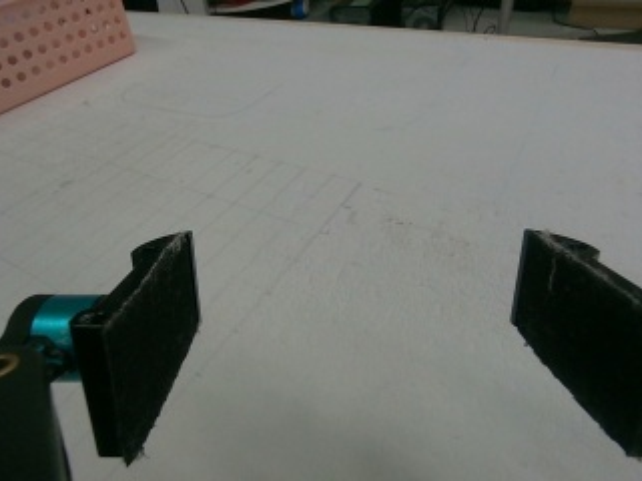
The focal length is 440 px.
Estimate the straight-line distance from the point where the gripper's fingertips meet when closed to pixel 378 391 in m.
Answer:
0.07

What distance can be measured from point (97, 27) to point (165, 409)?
1.447 ft

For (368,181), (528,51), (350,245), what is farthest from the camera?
(528,51)

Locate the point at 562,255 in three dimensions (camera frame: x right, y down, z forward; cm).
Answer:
(4.6, 0.3, 8.3)

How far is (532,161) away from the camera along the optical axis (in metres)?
0.26

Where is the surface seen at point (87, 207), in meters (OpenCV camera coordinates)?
(-0.147, -0.021, 0.269)

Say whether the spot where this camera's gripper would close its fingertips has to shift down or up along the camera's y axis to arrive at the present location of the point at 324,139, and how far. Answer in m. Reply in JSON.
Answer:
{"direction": "up", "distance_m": 0.077}

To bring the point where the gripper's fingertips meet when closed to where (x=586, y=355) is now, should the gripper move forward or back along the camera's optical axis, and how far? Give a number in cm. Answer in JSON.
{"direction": "back", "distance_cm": 3.5}

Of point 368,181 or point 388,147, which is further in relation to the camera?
point 388,147

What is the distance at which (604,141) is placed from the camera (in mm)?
270

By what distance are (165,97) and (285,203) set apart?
0.21 meters

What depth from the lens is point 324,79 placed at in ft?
1.26

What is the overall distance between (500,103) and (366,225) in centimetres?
16.6

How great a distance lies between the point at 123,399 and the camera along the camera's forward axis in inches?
2.60

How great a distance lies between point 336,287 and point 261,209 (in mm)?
75

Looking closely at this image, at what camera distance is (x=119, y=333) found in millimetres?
66

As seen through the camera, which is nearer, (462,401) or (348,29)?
(462,401)

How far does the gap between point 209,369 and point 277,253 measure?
0.228ft

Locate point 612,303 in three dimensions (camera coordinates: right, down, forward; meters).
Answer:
(0.047, 0.010, 0.072)

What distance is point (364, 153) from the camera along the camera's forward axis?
0.28 metres

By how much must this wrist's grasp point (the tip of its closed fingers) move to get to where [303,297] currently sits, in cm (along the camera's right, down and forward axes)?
(-1.4, 1.9, 8.5)

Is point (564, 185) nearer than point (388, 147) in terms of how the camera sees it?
Yes

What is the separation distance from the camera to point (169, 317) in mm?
84

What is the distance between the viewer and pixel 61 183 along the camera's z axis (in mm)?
294

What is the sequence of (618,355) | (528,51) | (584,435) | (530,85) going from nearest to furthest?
1. (618,355)
2. (584,435)
3. (530,85)
4. (528,51)

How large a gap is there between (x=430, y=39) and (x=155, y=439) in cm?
42.4

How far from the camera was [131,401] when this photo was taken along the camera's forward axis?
0.225 ft
